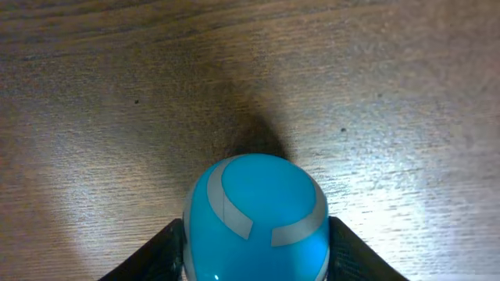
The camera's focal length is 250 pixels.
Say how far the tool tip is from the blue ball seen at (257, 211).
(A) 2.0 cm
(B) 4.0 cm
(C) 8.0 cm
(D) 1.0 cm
A
